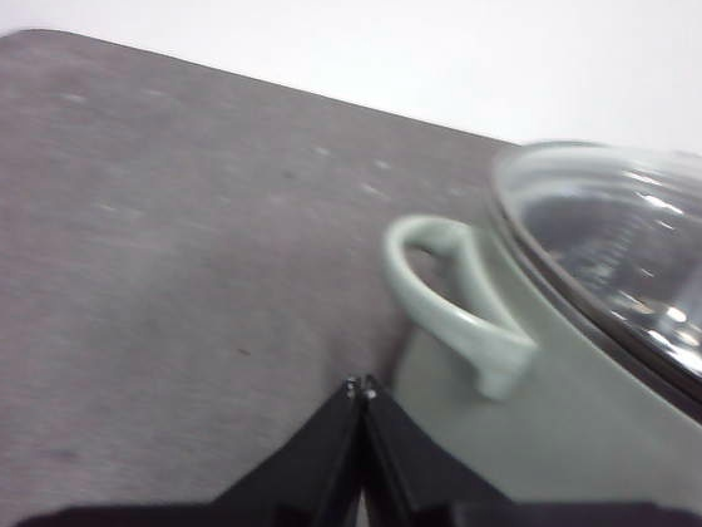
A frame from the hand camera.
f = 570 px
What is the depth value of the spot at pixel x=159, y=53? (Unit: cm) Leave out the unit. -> 72.9
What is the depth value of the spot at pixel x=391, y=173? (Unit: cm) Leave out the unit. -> 58.4
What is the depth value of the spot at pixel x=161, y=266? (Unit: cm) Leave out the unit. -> 35.5
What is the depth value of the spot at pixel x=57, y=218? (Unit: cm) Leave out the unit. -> 37.1
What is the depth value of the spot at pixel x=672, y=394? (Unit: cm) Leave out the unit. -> 13.9
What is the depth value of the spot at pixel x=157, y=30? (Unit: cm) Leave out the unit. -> 71.4
